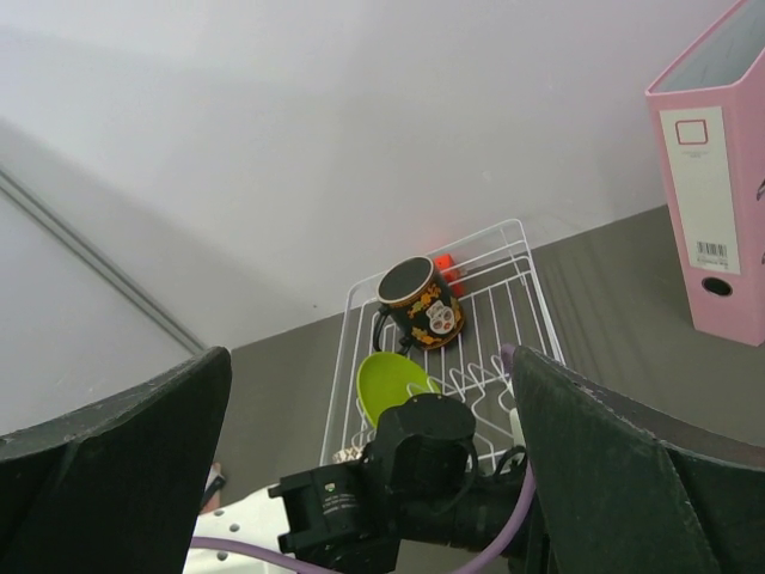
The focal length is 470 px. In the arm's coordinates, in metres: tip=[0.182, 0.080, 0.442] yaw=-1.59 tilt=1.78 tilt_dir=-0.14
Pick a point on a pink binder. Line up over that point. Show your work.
Pink binder: pixel (708, 98)
Spot straight below the gripper: below the picture
Gap right in the picture ≈ 0.235 m
Gap up in the picture ≈ 0.277 m
Picture right, in the arm's axes = (cos(yaw), sin(yaw)) = (cos(-1.59), sin(-1.59)) = (-0.019, -1.000)
Picture up, in the arm's axes = (-sin(yaw), cos(yaw)) = (1.000, -0.019)
Move = gap right × picture right + gap up × picture up = 0.235 × (-0.019, -1.000) + 0.277 × (1.000, -0.019) = (0.273, -0.240) m
New position = tip + move = (0.182, 0.080) + (0.273, -0.240) = (0.455, -0.160) m
Length of the move = √(0.273² + (-0.240)²) = 0.363 m
Lined up before the move (within 0.02 m)? 0.363 ≥ 0.02, so no
